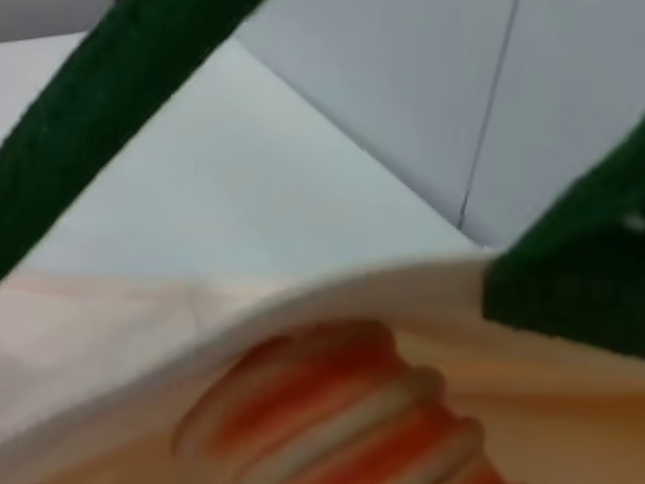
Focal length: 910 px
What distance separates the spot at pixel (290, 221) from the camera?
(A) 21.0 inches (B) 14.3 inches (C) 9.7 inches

(A) 21.0 inches

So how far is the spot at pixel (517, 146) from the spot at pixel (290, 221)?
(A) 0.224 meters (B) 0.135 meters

(B) 0.135 meters

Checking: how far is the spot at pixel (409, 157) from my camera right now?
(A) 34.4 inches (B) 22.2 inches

(B) 22.2 inches

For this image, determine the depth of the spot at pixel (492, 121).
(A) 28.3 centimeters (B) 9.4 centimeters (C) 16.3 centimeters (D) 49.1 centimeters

(D) 49.1 centimeters

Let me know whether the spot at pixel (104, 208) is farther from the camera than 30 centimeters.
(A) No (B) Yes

(B) Yes

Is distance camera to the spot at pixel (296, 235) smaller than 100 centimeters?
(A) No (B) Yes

(B) Yes

